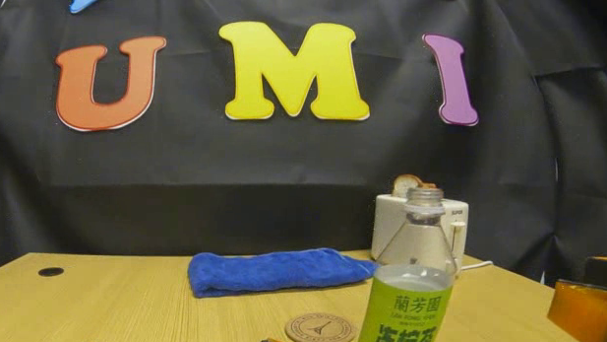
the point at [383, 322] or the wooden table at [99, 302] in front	point at [383, 322]
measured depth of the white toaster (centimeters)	64.0
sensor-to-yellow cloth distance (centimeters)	Not in frame.
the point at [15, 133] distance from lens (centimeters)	56.2
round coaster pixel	[321, 330]
